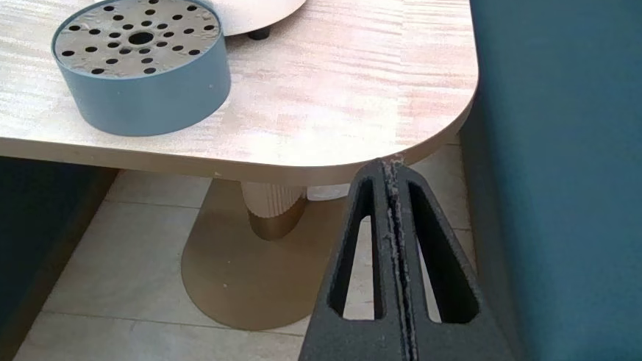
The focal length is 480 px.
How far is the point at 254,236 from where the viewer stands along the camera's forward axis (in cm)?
120.0

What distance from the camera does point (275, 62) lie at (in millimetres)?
410

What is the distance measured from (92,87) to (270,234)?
0.888 meters

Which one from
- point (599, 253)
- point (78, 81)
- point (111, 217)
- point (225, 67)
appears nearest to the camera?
point (78, 81)

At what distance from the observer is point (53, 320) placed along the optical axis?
1.044m

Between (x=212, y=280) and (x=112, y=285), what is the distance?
0.748 ft

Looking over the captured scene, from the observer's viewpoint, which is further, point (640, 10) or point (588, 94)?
point (640, 10)

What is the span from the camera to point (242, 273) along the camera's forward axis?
1.127m

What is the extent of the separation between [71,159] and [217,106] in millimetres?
110

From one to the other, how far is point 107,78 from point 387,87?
0.202 meters

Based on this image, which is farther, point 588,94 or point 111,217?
point 111,217

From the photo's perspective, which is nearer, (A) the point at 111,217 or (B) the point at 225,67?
(B) the point at 225,67

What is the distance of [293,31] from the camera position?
0.444 metres

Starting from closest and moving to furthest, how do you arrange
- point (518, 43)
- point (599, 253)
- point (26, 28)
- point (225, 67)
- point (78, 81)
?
1. point (78, 81)
2. point (225, 67)
3. point (26, 28)
4. point (599, 253)
5. point (518, 43)

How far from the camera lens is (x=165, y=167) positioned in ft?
1.125

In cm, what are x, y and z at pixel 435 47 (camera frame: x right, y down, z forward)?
(10.0, -11.6, 41.3)

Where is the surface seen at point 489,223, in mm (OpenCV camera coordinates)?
(290, 74, 803)

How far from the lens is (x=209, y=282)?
3.649ft

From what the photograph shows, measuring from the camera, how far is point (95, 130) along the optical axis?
350 millimetres

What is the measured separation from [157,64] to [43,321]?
3.135 ft

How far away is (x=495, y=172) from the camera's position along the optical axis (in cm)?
77.3

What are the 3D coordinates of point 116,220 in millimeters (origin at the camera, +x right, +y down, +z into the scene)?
(-530, 103, 1242)

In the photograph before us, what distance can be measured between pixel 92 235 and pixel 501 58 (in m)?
1.048
